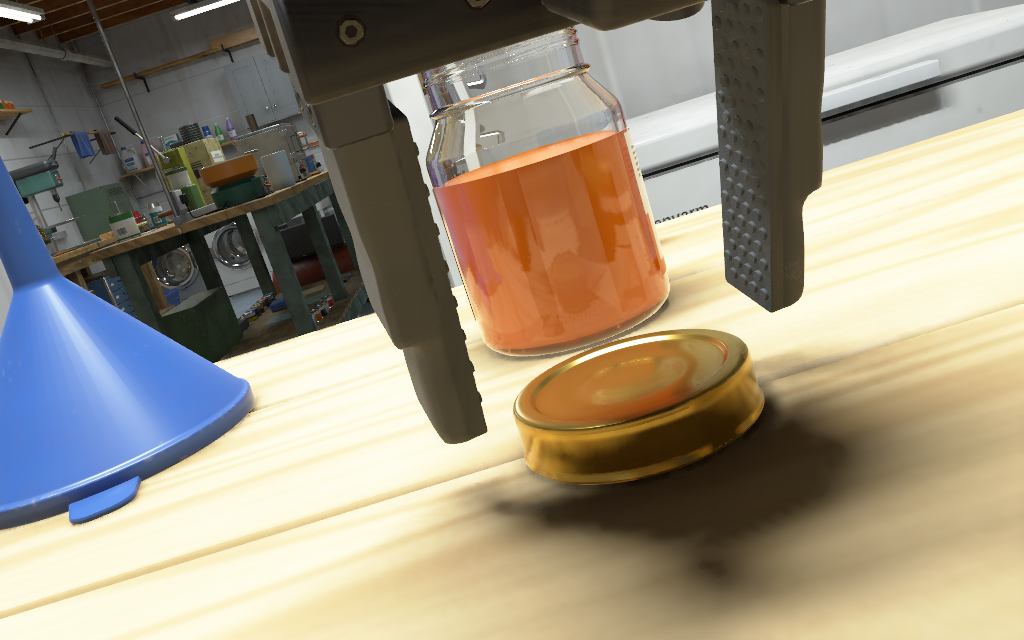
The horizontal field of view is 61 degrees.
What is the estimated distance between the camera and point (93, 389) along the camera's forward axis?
12.05 inches

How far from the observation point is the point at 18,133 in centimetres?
663.7

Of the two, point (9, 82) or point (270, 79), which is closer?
point (9, 82)

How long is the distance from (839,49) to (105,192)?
258.97 inches

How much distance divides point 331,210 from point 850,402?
8.36m

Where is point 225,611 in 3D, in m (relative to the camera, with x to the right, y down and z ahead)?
(-0.062, 0.063, 0.188)

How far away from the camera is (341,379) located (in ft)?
1.14

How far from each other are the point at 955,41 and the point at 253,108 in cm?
761.3

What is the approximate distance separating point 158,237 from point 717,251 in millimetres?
3613

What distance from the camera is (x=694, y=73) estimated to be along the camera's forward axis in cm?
190.5

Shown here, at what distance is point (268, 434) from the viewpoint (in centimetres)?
30.6

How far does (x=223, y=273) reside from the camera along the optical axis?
8073 mm

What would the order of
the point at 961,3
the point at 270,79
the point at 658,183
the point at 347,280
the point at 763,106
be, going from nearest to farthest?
the point at 763,106, the point at 658,183, the point at 961,3, the point at 347,280, the point at 270,79

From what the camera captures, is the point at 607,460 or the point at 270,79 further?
the point at 270,79

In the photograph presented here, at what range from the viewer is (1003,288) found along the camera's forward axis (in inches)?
8.99

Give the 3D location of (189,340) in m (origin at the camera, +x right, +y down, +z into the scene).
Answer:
(-1.494, 0.095, 4.010)

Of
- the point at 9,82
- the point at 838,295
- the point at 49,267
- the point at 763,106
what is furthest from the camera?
the point at 9,82

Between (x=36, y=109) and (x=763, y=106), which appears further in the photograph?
(x=36, y=109)

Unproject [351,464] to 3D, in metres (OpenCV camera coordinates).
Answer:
(-0.047, 0.042, 0.251)

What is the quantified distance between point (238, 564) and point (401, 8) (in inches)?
5.54

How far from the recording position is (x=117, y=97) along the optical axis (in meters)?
8.21

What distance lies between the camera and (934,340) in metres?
0.21

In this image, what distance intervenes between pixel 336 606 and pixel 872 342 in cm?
14.5
